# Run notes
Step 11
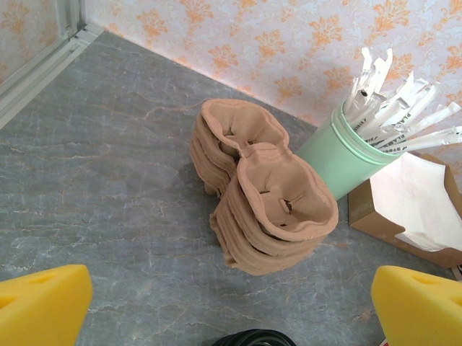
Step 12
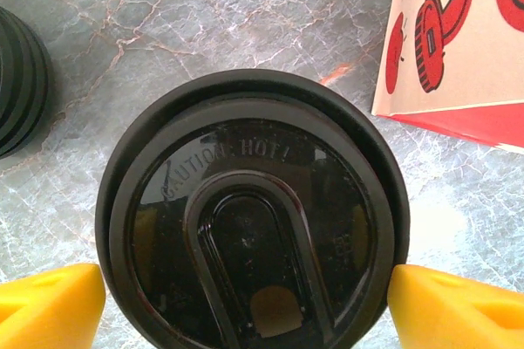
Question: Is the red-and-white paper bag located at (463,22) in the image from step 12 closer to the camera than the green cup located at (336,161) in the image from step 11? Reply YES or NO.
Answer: YES

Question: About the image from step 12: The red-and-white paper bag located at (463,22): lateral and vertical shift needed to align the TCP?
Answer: Right by 7.2 cm, up by 6.2 cm

